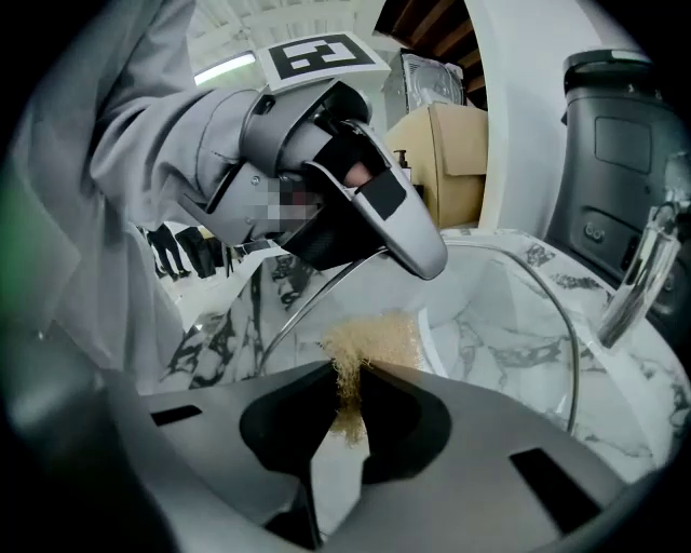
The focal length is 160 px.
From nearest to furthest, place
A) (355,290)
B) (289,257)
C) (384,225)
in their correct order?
(384,225) < (289,257) < (355,290)

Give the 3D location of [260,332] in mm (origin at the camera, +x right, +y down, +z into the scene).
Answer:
(-89, 52, 148)

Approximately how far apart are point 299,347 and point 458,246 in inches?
11.42

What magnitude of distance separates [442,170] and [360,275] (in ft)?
1.888

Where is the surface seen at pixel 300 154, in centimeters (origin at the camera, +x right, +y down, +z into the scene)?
(-3.4, -8.6, 9.4)

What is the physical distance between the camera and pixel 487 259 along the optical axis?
0.216 m

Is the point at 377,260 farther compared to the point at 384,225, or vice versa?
the point at 377,260

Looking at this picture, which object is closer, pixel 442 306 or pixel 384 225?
pixel 384 225

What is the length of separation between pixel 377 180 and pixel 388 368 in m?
0.105

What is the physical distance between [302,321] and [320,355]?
0.065 meters

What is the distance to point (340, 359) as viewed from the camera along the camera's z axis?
0.080 m

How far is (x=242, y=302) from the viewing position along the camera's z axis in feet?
0.409

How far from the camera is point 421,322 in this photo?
277 mm

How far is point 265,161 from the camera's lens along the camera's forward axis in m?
0.084

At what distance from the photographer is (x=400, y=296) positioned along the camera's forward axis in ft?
0.781

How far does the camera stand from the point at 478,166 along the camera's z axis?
444mm

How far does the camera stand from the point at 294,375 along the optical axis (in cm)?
6.2
